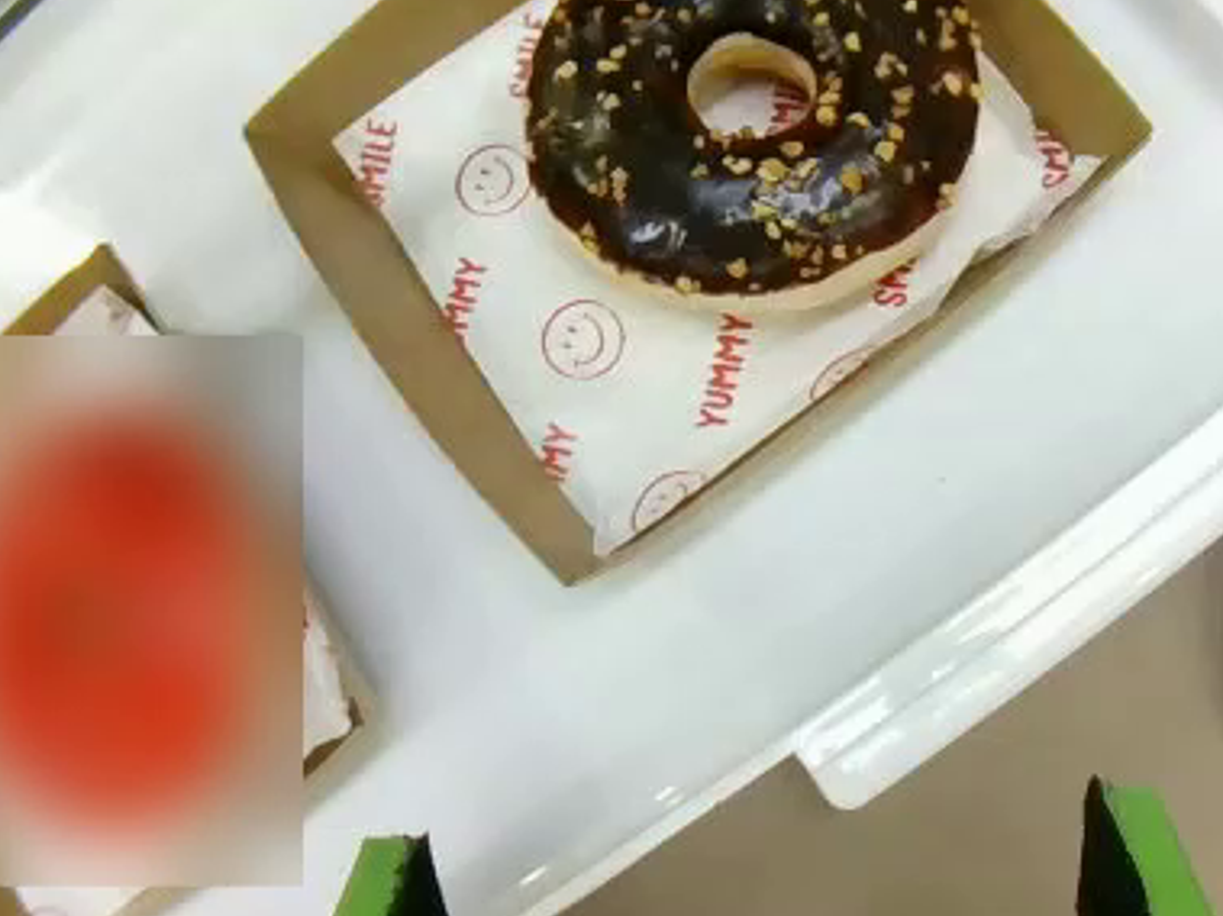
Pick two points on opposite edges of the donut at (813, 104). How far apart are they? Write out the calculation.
Actual size ≈ 8.8 cm
Endpoints: (527, 104), (976, 104)
Size in pixels = 976 − 527 = 449 px
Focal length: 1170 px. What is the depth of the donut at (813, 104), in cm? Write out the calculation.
Distance = focal length × actual size / size in pixels = 1170 × 8.8 / 449 = 22.9 cm
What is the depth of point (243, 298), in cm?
27.2
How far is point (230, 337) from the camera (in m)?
0.27
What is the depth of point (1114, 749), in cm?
22.1
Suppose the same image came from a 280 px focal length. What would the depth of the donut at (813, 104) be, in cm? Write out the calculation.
Distance = focal length × actual size / size in pixels = 280 × 8.8 / 449 = 5.5 cm
